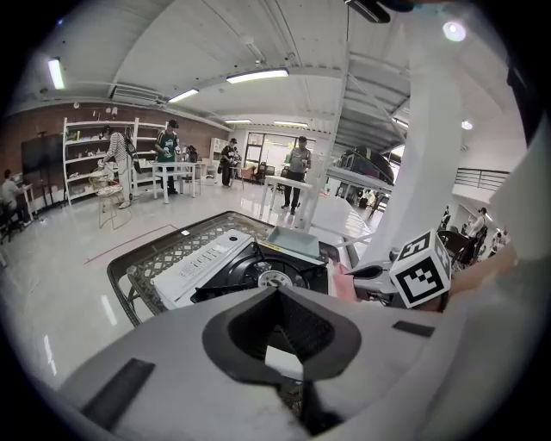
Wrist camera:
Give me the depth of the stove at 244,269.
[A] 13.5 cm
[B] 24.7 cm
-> [B] 24.7 cm
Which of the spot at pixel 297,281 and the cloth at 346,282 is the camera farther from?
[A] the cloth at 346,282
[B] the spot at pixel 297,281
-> [B] the spot at pixel 297,281
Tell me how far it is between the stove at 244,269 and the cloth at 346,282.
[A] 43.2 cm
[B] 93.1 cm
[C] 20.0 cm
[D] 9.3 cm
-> [C] 20.0 cm
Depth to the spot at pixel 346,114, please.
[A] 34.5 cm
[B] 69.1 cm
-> [B] 69.1 cm
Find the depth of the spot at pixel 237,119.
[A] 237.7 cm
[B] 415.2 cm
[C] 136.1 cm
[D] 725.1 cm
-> [B] 415.2 cm
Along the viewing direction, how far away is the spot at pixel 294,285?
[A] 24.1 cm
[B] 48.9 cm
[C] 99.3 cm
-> [A] 24.1 cm
